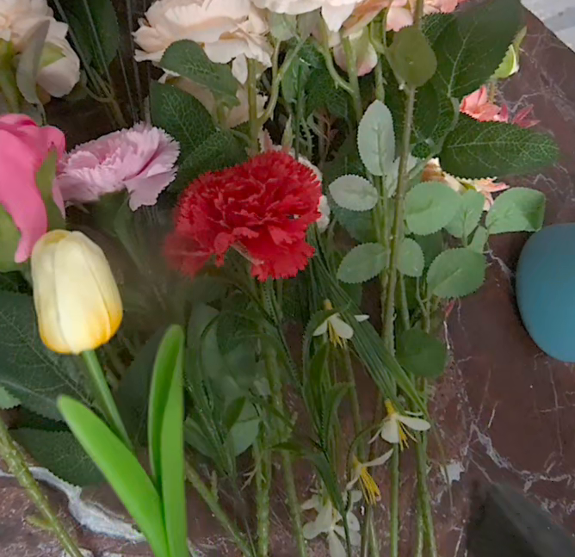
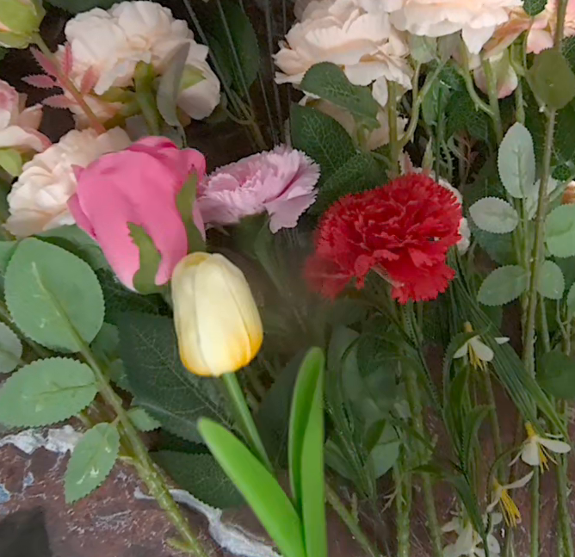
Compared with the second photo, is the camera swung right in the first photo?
Yes

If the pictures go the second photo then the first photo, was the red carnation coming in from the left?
No

